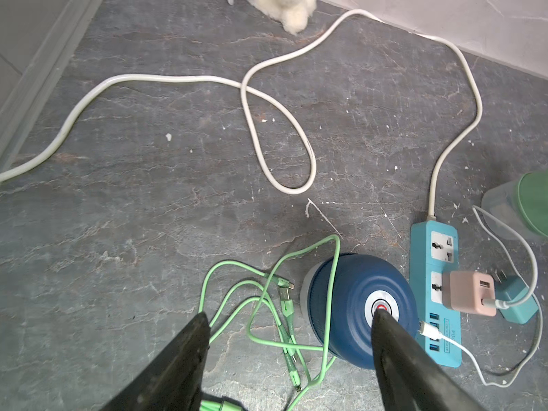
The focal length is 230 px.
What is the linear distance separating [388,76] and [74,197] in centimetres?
49.0

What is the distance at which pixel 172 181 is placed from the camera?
29.5 centimetres

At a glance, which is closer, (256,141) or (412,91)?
(256,141)

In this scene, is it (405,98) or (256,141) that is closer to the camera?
(256,141)

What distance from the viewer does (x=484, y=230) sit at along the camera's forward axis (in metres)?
0.337

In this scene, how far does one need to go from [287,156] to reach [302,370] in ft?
0.805

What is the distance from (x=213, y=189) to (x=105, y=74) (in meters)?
0.208

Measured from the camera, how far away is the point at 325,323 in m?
0.176

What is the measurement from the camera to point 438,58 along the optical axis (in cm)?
42.0

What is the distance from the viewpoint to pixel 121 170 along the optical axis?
29.1 cm

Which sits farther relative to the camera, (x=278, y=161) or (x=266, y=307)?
(x=278, y=161)

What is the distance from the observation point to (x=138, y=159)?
0.973 ft

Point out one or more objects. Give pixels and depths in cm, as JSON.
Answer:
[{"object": "teal adapter", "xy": [522, 313], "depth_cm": 28.2}]

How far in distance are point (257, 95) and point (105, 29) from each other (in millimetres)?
228

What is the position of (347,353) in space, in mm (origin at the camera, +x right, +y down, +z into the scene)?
(57, 106, 177)

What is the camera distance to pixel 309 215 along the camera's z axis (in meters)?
0.306

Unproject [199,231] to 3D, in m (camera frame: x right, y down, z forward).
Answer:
(-0.088, 0.028, 0.284)

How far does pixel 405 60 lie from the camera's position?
404 mm
